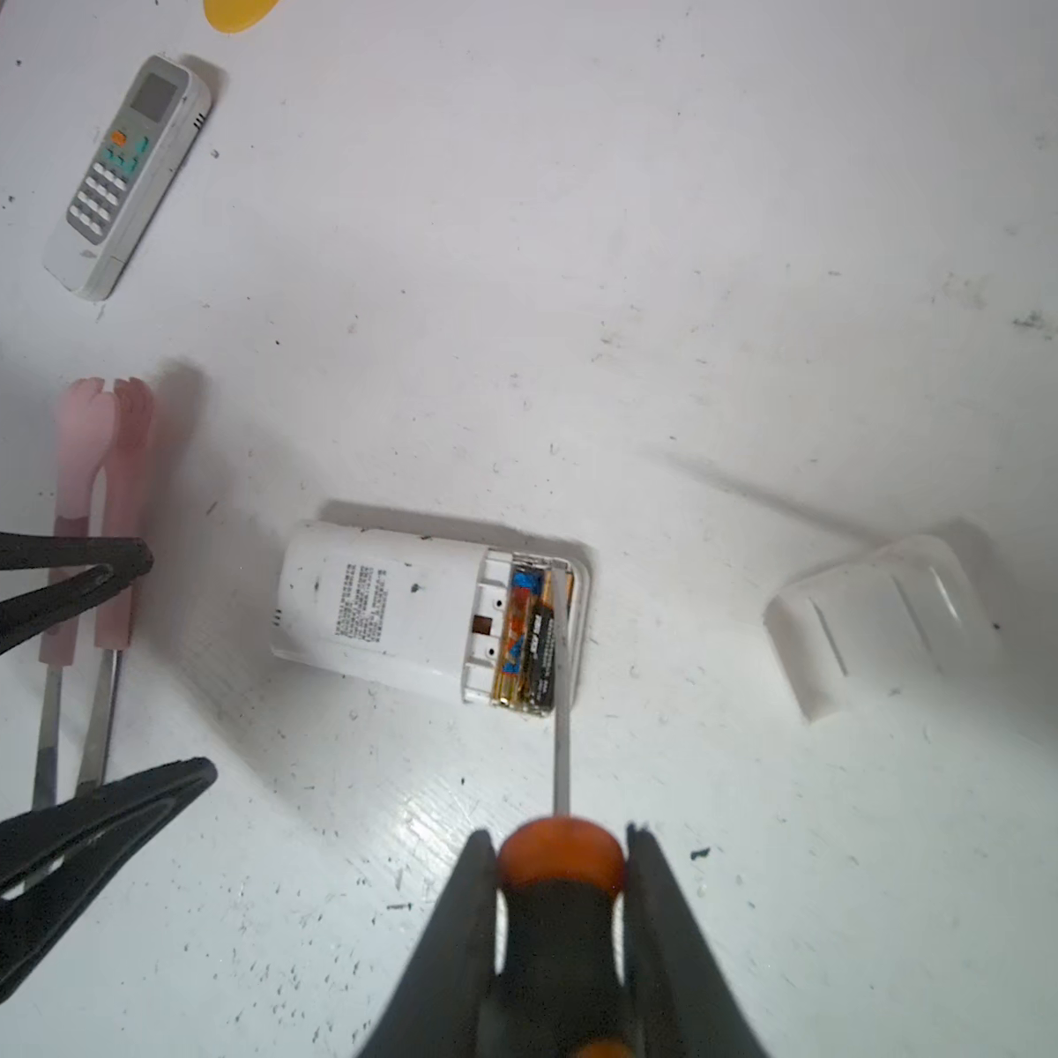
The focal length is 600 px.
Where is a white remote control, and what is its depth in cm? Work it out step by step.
Position in the image: (145, 145)
Endpoints: (67, 287), (186, 68)
Apparent span = √((186 - 67)² + (287 - 68)²) = 249 px
Physical span ≈ 13.3 cm
Distance = focal length · physical span / apparent span = 600 · 13.3 / 249 = 32.0 cm
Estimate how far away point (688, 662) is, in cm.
19.4
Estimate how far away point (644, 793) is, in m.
0.193
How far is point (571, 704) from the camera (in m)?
0.206
